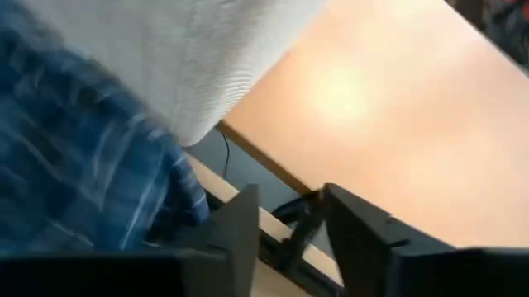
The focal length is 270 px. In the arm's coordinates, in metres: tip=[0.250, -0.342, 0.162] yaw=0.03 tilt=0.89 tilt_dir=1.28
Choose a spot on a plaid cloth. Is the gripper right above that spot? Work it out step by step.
Plaid cloth: at (100, 186)
Spot straight below the gripper: (213, 244)
Error right in the image ~ -0.091 m
Error up in the image ~ 0.027 m
Image right, in the arm's axes = (cos(yaw), sin(yaw)) = (cos(0.03), sin(0.03)) = (1.000, 0.030)
Image up, in the arm's axes = (-sin(yaw), cos(yaw)) = (-0.030, 1.000)
Move = error right * image right + error up * image up = -0.091 * (1.000, 0.030) + 0.027 * (-0.030, 1.000) = (-0.092, 0.024) m
Target = tip + move = (0.250, -0.342) + (-0.092, 0.024) = (0.158, -0.318) m
Distance to move = sqrt((-0.092)**2 + 0.024**2) = 0.095 m
Lined up (within 0.02 m)? 0.095 >= 0.02, so no
